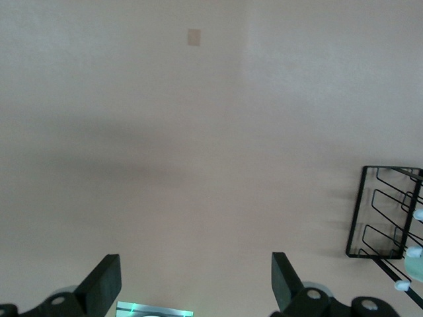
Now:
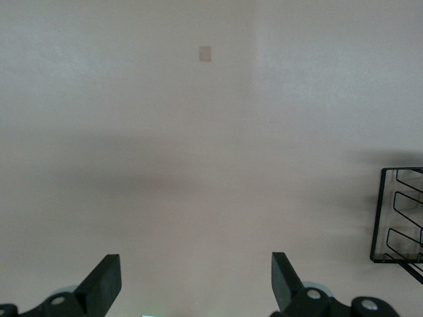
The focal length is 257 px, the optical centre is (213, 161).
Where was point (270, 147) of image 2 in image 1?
[255, 138]
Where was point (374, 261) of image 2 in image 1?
[349, 256]
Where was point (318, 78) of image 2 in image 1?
[308, 71]
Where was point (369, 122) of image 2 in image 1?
[354, 119]
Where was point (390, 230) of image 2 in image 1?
[367, 226]
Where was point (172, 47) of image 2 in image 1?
[159, 27]
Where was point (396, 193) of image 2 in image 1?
[375, 190]
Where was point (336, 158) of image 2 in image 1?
[319, 153]
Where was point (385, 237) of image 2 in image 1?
[361, 233]
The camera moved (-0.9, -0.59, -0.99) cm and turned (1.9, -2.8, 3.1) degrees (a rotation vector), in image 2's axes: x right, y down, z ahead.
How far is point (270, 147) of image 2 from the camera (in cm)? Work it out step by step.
Match in image 1: (255, 138)
Lens distortion: small
Corrected for the turn = (255, 138) rotated by (-1.9, 2.8, -3.1) degrees = (267, 144)
Parallax in x = 267 - 270 = -3 px, too small to triangulate
Estimated depth: about 54.7 cm
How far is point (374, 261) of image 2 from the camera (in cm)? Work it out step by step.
Match in image 1: (349, 256)
Lens distortion: small
Corrected for the turn = (349, 256) rotated by (-1.9, 2.8, -3.1) degrees = (373, 260)
Parallax in x = 373 - 374 = -1 px, too small to triangulate
Estimated depth: about 58.8 cm
